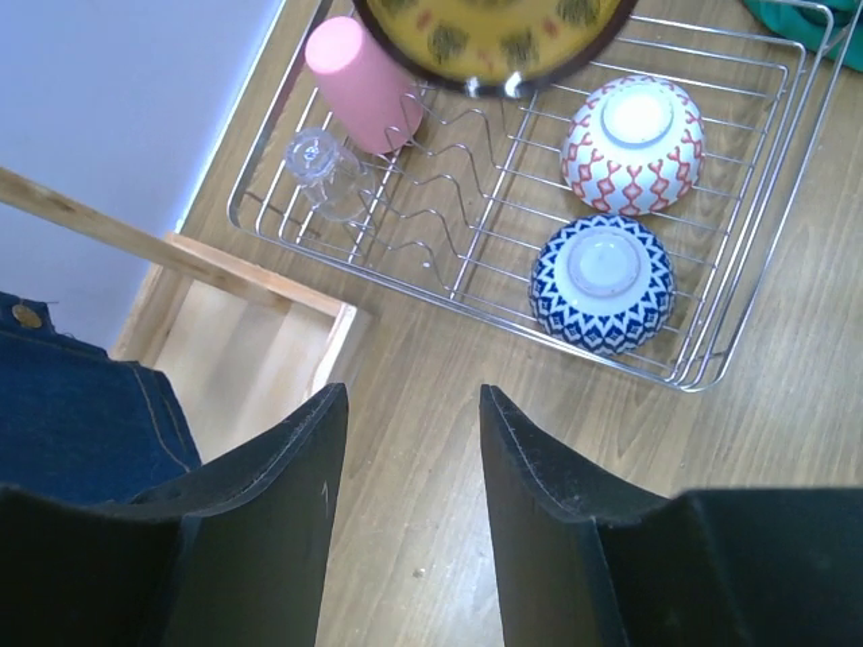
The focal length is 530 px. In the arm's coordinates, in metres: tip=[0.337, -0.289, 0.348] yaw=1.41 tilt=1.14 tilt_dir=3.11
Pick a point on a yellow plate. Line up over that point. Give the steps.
Yellow plate: at (507, 47)
Where the gripper would land: (530, 439)
Gap right in the image ≈ 0.018 m (measured parallel to the ground, though from here the point appears left of the landing spot)
Gap up in the image ≈ 0.220 m
Image right, in the arm's axes = (cos(yaw), sin(yaw)) = (cos(1.41), sin(1.41)) = (0.160, 0.987)
Image up, in the arm's axes = (-sin(yaw), cos(yaw)) = (-0.987, 0.160)
Move = gap right × image right + gap up × image up = 0.018 × (0.160, 0.987) + 0.220 × (-0.987, 0.160) = (-0.214, 0.053) m
Target = tip + move = (0.337, -0.289) + (-0.214, 0.053) = (0.123, -0.236) m
Distance to move = √((-0.214)² + 0.053²) = 0.220 m
Lined up before the move (within 0.02 m)? 0.220 ≥ 0.02, so no
